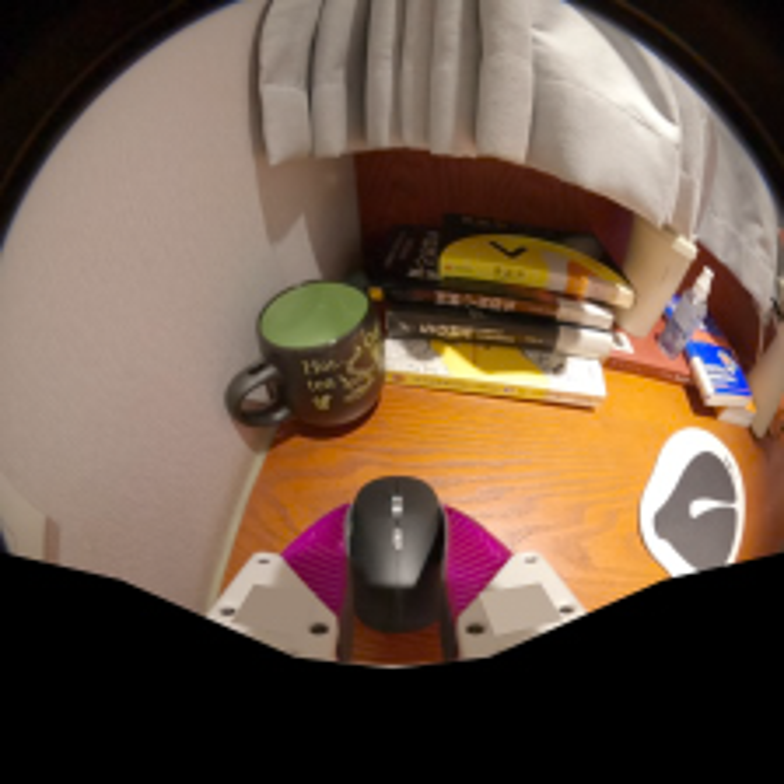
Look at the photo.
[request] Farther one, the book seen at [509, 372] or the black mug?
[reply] The book
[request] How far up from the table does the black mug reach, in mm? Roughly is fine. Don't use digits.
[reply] One hundred millimetres
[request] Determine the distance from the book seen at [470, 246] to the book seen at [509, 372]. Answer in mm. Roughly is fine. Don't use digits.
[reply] One hundred thirty millimetres
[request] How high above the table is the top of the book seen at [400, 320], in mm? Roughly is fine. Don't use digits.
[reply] Fifty-four millimetres
